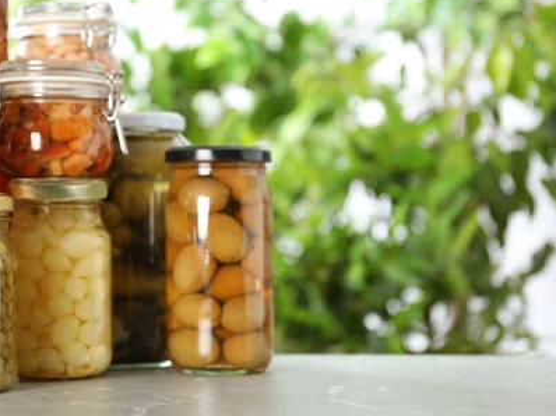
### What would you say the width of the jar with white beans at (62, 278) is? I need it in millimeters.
I'd say 55 mm.

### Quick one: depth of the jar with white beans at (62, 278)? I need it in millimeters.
It's roughly 974 mm from the lens.

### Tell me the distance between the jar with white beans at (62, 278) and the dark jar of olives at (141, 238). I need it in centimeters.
Just about 9.2 cm.

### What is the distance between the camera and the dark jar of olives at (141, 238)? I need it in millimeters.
Looks like 1053 mm.

